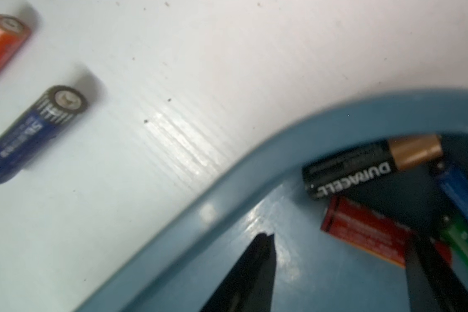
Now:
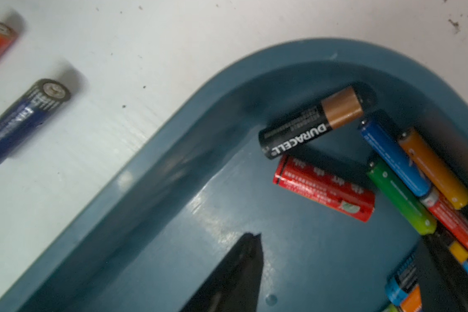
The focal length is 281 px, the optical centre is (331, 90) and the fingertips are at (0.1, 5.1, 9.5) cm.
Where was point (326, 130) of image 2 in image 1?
[389, 171]
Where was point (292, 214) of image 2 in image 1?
[338, 265]
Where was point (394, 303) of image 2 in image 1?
out of view
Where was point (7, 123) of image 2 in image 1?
[16, 136]
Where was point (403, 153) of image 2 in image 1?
out of view
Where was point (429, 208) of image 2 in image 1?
out of view
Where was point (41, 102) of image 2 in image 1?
[52, 115]
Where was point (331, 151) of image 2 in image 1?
[393, 192]
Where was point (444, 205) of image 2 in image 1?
out of view
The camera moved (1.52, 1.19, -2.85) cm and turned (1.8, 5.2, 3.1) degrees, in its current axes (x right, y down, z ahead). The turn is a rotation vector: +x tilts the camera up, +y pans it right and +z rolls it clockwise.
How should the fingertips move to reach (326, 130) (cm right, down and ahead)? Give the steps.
Same point in image 1: (389, 171)
Lens distortion: small
With the camera's turn undone = (389, 171) rotated by (-1.8, -5.2, -3.1) degrees = (368, 177)
Disparity in y = 177 - 130 = 47 px
Pixels from centre = 177 - 90 = 87 px
Depth = (focal length × move down - pixels from centre × move ahead) / disparity = (281 × 1.19 - 87 × (-2.85)) / 47 = (334.39 - (-247.95)) / 47 = 582.34 / 47 = 12.4 cm
Right of the camera ≈ -0.2 cm
Down from the camera ≈ 1.6 cm
From the fingertips = (right, down, depth) - fingertips = (-0.2, 1.6, 12.4) - (0.1, 5.1, 9.5) = (-0.3, -3.5, 2.9) cm
Between the fingers? no
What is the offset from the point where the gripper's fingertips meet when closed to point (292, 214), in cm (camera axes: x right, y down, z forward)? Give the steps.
Same point in image 1: (338, 265)
Lens distortion: small
With the camera's turn undone = (338, 265) rotated by (-1.8, -5.2, -3.1) degrees = (322, 278)
Disparity in y = 278 - 214 = 64 px
Pixels from centre = 278 - 90 = 188 px
Depth = (focal length × move down - pixels from centre × move ahead) / disparity = (281 × 1.19 - 188 × (-2.85)) / 64 = (334.39 - (-535.8)) / 64 = 870.19 / 64 = 13.6 cm
Right of the camera ≈ -1.9 cm
Down from the camera ≈ 5.6 cm
From the fingertips = (right, down, depth) - fingertips = (-1.9, 5.6, 13.6) - (0.1, 5.1, 9.5) = (-2.0, 0.5, 4.1) cm
Between the fingers? no
